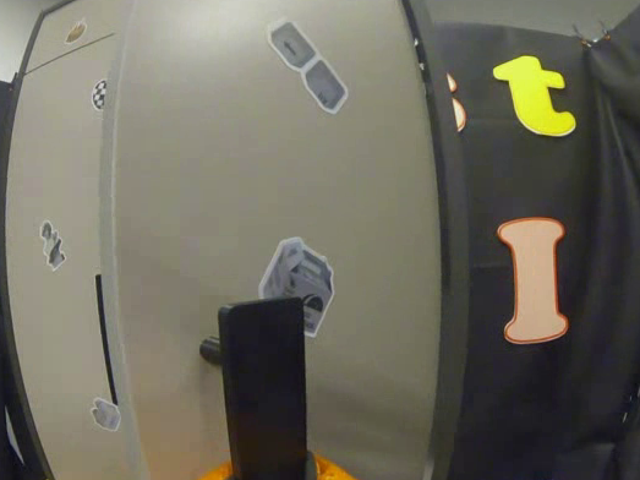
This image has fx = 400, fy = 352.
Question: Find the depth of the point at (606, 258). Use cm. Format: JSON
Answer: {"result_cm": 55.8}

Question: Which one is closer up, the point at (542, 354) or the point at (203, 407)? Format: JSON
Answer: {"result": "point at (203, 407)"}

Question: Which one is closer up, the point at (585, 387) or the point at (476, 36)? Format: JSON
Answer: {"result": "point at (585, 387)"}

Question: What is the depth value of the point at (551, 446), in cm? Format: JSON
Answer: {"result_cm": 54.9}

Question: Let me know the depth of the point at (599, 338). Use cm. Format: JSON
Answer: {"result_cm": 55.0}

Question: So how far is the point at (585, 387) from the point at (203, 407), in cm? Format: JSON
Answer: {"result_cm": 71.1}

